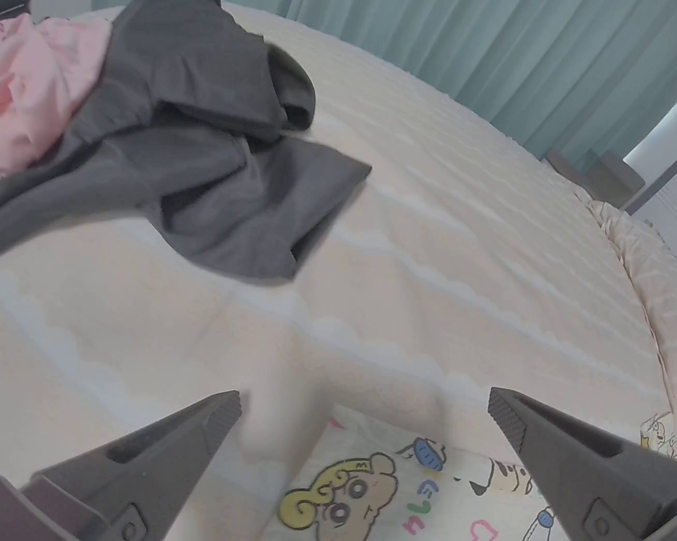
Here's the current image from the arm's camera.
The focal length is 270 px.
Comparing how far pixel x=182, y=347 and pixel x=281, y=208 are from the camera, the farther is pixel x=281, y=208.
In terms of distance to the camera, between pixel x=175, y=403 and pixel x=554, y=68 the larger belongs to pixel x=554, y=68.
Pixel x=153, y=219 has a depth from the camera of 14 cm.
